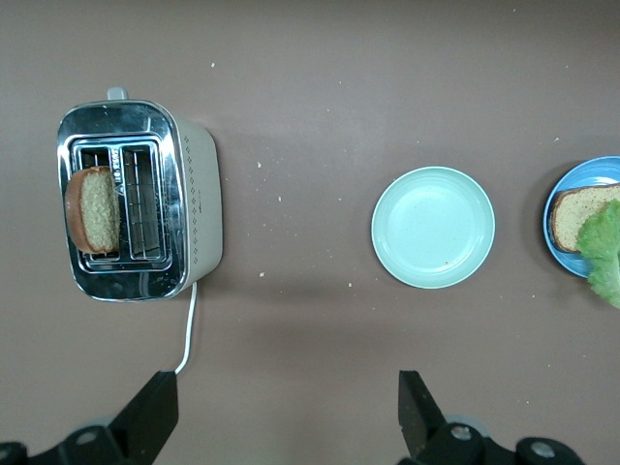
### To point the jaws dead-on at the toaster at 160,155, how much should they move horizontally and vertically in the gripper frame?
That's 17.3 centimeters left and 13.4 centimeters up.

### By how much should the gripper move forward to bring its tips level with the toaster at 160,155?
29.7 centimeters from the fingertips.

